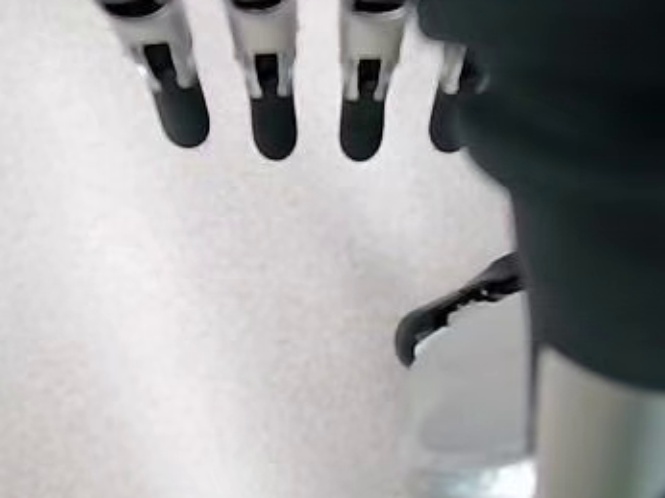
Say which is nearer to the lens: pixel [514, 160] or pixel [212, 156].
pixel [514, 160]
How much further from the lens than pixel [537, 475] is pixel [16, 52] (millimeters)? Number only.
481
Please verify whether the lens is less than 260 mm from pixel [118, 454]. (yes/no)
no
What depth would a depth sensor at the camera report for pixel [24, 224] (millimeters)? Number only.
549
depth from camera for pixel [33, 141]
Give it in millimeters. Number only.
559
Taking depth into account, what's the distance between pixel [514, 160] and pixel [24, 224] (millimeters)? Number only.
565
